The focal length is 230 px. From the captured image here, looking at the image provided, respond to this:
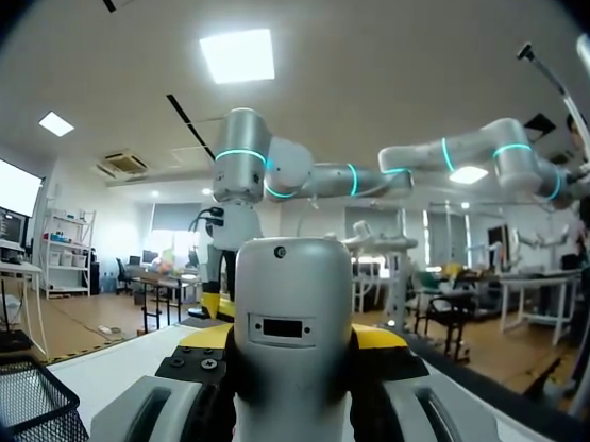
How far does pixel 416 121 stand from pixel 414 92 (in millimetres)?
521

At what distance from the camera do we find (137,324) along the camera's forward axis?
2273 millimetres

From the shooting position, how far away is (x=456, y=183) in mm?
3700

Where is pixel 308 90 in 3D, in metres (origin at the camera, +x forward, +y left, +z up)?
(2.023, -0.138, 1.332)

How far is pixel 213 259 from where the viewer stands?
1.236ft

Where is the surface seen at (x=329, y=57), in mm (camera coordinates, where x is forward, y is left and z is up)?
(1579, -292, 1435)

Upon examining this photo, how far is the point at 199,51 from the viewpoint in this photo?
141.9 centimetres

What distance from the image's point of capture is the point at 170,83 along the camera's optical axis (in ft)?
5.661

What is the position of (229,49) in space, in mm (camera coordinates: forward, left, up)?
(1398, 541, 1422)

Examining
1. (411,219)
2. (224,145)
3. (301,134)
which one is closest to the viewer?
(224,145)

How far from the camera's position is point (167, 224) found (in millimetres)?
4844

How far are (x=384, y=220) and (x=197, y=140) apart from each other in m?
3.947

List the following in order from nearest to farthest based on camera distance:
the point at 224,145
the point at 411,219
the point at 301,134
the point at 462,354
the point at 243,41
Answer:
the point at 224,145, the point at 243,41, the point at 462,354, the point at 301,134, the point at 411,219

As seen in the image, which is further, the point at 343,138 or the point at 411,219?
the point at 411,219

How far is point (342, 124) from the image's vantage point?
8.383 feet

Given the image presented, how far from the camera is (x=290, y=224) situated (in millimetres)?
4804

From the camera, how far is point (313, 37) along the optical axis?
136.8cm

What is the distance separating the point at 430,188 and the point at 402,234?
9.233ft

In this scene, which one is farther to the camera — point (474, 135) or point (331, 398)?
point (474, 135)

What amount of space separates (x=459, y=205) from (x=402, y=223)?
10.584 ft

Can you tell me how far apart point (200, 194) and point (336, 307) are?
16.770 ft

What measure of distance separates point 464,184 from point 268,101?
412.2 centimetres

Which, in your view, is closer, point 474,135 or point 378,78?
point 474,135
